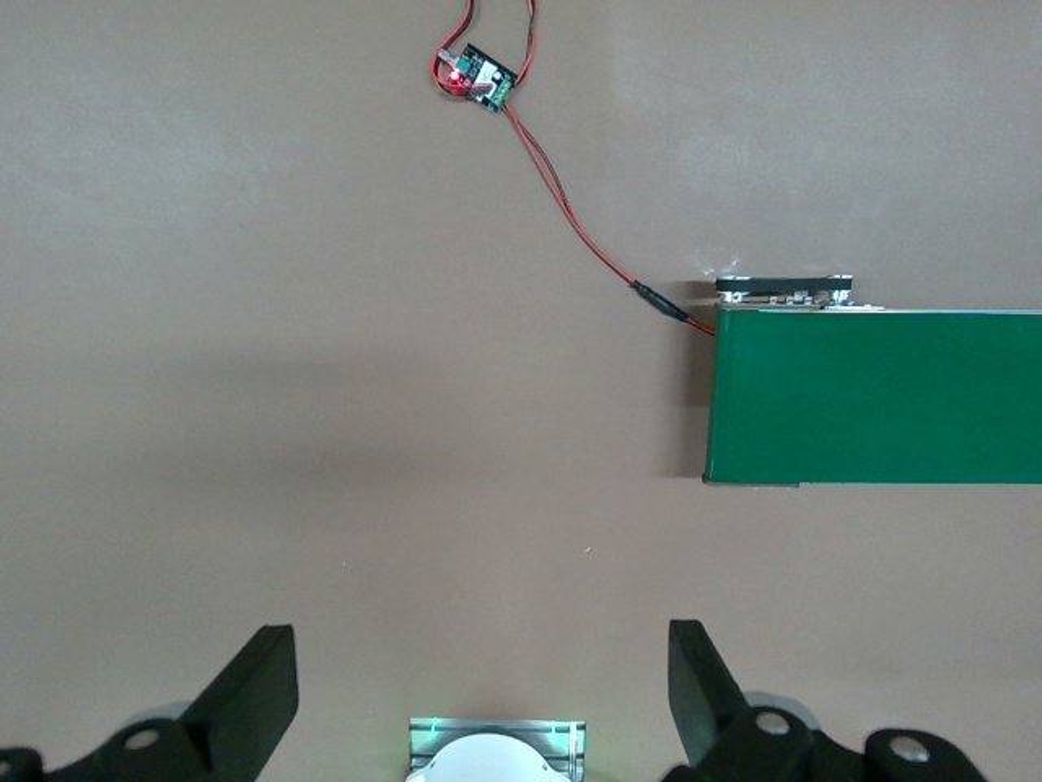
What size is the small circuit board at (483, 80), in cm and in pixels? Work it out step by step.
True span ≈ 5.6 cm
Endpoints: (448, 57), (505, 95)
Span in pixels = √((505 − 448)² + (95 − 57)²) = 69 px
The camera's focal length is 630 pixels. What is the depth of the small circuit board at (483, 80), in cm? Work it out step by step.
Depth = focal length × true span / span in pixels = 630 × 5.6 / 69 = 51.1 cm
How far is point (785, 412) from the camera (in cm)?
53.0
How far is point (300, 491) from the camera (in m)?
0.631
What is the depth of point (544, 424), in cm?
60.9
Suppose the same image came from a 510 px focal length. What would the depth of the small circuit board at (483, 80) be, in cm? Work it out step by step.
Depth = focal length × true span / span in pixels = 510 × 5.6 / 69 = 41.4 cm
